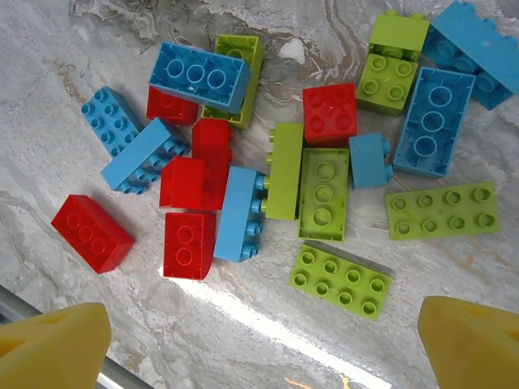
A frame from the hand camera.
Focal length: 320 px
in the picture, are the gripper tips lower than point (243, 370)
No.

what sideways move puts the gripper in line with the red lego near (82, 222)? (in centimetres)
Best guess: 14.6 centimetres left.

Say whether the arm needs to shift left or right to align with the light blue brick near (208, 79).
Left, no doubt.

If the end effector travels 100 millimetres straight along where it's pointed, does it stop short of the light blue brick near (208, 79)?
Yes.

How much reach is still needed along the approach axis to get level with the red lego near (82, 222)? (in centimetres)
15.4 centimetres more.

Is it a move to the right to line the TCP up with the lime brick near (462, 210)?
Yes.

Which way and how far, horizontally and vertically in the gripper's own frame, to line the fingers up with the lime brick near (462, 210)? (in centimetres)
The in-plane displacement from the gripper axis to the lime brick near (462, 210) amounts to 12.7 centimetres right and 2.2 centimetres down.

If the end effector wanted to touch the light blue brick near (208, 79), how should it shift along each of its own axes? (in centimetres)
Move 3.5 centimetres left, 5.2 centimetres up and 15.2 centimetres forward.

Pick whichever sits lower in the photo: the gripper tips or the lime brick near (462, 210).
In the photo, the gripper tips appear lower than the lime brick near (462, 210).

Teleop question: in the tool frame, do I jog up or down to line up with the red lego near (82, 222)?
To aim directly at the red lego near (82, 222), the end effector must shift, in its own frame, down.

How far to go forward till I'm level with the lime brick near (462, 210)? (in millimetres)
Looks like 106 millimetres.

